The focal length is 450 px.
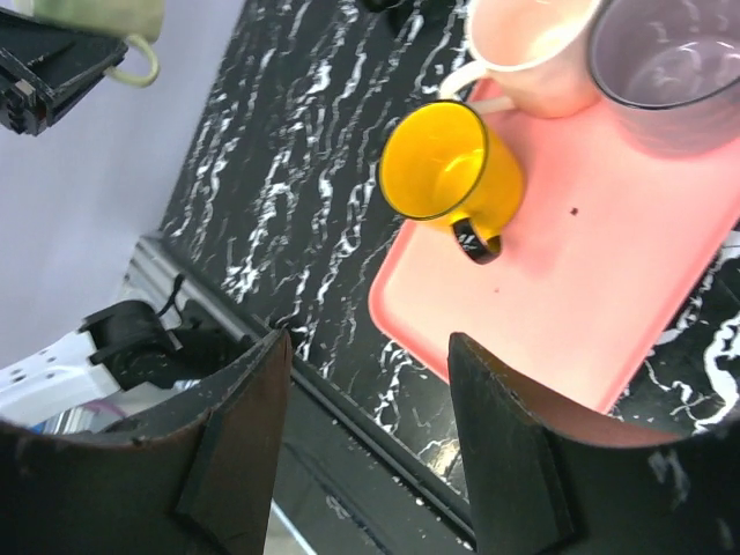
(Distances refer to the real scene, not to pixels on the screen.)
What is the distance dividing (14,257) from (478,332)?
0.65 metres

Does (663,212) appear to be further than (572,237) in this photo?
No

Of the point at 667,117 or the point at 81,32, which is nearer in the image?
the point at 667,117

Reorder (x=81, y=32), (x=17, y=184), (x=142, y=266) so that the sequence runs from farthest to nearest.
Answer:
(x=142, y=266) > (x=17, y=184) > (x=81, y=32)

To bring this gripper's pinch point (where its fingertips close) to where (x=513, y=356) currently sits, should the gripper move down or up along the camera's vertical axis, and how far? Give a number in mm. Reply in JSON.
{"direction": "down", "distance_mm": 38}

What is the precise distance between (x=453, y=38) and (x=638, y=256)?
26.6 centimetres

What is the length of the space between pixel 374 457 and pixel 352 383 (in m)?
0.07

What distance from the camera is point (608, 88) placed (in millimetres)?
253

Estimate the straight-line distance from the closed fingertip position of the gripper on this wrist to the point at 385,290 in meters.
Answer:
0.28

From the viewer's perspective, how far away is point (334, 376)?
1.504 ft

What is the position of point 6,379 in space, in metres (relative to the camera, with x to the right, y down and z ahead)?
(-0.347, 0.092, 0.422)

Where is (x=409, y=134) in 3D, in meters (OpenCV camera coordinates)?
(0.027, -0.112, 0.342)

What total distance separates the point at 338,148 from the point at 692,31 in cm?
32.5

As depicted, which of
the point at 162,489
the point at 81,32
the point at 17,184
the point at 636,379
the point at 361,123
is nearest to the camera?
the point at 162,489

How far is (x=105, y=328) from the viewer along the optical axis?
457 mm

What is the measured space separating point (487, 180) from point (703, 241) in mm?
142

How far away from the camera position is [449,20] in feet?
1.42

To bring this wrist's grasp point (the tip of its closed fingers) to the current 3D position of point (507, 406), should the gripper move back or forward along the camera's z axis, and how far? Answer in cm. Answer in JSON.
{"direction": "back", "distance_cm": 6.3}

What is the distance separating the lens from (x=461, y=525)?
1.177 feet

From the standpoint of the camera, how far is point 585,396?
1.035 ft

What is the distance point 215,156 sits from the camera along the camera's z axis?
0.65 meters

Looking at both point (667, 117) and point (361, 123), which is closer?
point (667, 117)

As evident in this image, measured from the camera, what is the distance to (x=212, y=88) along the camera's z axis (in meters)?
0.68

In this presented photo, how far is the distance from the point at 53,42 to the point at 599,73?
369 mm

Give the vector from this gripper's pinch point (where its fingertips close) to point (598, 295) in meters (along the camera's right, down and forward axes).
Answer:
(0.160, -0.010, 0.170)

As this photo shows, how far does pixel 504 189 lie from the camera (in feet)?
1.08

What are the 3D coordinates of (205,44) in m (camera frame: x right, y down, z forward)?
(-0.253, -0.355, 0.670)
